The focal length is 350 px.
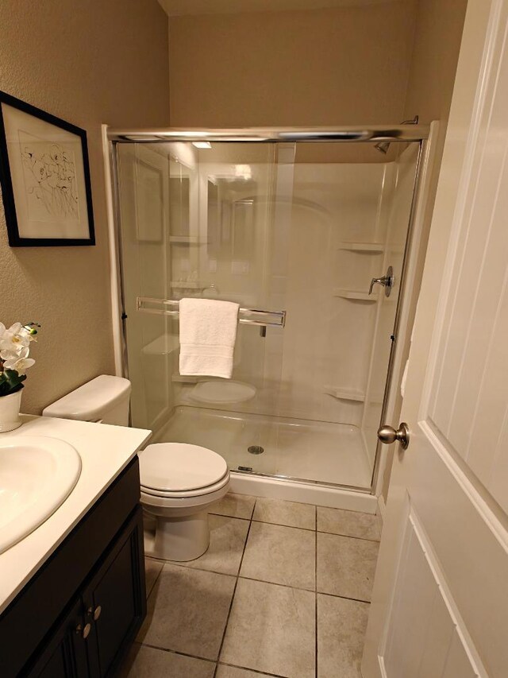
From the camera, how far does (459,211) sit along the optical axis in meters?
0.70

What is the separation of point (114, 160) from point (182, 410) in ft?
5.13

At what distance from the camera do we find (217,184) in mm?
2043

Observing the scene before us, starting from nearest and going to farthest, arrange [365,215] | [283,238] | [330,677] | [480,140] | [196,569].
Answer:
[480,140]
[330,677]
[196,569]
[283,238]
[365,215]

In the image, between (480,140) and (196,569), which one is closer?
(480,140)

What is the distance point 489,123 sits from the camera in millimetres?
606

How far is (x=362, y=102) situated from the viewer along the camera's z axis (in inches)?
84.7

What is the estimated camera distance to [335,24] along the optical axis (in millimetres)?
2041

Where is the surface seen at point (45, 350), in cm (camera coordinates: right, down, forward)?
(-81, 4, 137)

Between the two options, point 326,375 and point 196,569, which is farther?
point 326,375

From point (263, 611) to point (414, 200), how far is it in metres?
1.86

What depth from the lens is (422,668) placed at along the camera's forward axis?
0.75 meters

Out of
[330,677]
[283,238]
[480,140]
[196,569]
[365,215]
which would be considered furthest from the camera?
[365,215]

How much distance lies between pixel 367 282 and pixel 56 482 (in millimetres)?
2194

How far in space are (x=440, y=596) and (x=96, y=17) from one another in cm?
227

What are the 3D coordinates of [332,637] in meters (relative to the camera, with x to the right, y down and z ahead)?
(0.30, 1.12, 1.32)

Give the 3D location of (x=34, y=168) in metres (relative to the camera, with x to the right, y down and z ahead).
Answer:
(-0.77, -0.60, 1.23)

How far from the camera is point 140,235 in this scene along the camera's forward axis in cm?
201

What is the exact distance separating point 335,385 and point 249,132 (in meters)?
1.80

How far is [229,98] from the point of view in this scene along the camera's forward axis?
2.27 meters

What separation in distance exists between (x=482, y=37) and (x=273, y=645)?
5.97 ft

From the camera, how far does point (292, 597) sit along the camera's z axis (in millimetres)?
1458

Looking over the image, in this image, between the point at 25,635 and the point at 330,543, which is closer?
the point at 25,635
